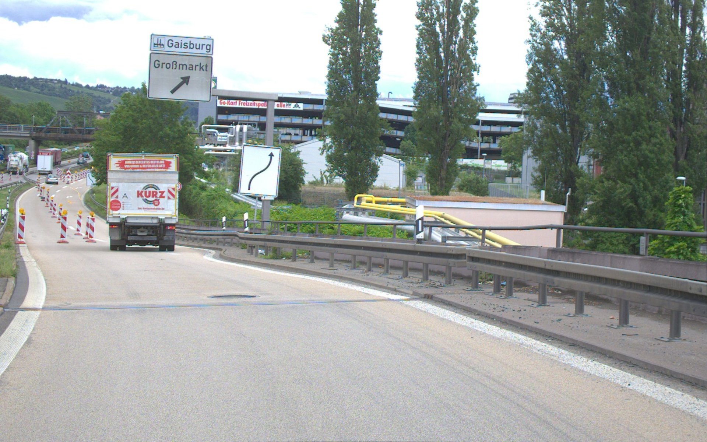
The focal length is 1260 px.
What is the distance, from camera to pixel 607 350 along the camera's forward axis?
1208 centimetres

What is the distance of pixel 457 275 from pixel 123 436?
41.6 feet

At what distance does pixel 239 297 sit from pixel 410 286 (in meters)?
3.04

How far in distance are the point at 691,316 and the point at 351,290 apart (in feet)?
30.3

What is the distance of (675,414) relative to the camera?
876cm

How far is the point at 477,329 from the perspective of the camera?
1451cm

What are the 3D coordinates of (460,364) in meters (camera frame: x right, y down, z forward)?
(0.99, 1.33, 11.46)

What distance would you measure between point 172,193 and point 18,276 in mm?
21291

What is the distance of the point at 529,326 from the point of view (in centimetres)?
1452

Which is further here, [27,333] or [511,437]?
[27,333]

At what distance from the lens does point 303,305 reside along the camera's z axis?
17.7 metres

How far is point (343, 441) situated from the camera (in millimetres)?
7943

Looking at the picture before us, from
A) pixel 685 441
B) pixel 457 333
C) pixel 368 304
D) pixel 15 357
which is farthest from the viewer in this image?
pixel 368 304

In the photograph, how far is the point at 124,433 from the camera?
8.21 meters

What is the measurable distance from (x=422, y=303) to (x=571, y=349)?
5.55 metres

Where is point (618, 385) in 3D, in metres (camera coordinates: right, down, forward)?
(2.14, 1.34, 10.07)

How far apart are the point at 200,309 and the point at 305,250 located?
618 inches

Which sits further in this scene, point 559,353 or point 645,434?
point 559,353

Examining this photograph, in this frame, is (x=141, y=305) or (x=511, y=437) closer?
(x=511, y=437)

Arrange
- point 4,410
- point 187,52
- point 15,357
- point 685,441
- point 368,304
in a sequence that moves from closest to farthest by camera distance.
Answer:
point 685,441
point 4,410
point 15,357
point 368,304
point 187,52

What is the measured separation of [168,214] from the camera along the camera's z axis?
45.1 metres

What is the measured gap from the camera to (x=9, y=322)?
15.5 m

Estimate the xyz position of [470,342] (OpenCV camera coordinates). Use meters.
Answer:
(1.25, 1.31, 13.18)
